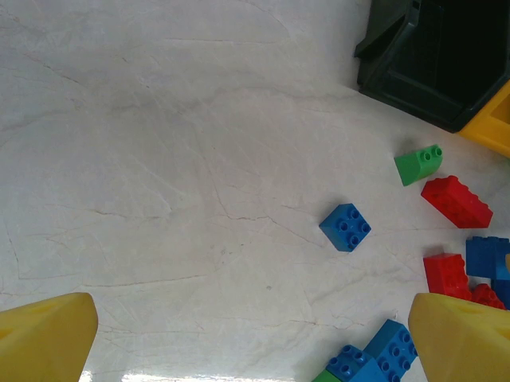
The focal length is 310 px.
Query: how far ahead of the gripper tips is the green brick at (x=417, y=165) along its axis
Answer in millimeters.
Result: About 213 mm.
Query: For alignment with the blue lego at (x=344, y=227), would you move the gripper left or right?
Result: Right.
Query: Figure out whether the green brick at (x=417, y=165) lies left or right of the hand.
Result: Right.
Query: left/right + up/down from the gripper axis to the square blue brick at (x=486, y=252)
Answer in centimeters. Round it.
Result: Right 25 cm; down 13 cm.
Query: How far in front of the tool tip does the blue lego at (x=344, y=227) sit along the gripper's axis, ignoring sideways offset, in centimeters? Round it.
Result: About 16 cm.
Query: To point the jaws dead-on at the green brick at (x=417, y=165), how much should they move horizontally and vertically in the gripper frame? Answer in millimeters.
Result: Right 161 mm; down 36 mm.
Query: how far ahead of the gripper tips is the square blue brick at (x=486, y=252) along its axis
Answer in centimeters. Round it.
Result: About 20 cm.
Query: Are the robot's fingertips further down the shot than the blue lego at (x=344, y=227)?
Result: Yes.
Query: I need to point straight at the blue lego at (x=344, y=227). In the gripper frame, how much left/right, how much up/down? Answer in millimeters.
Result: Right 82 mm; down 75 mm.
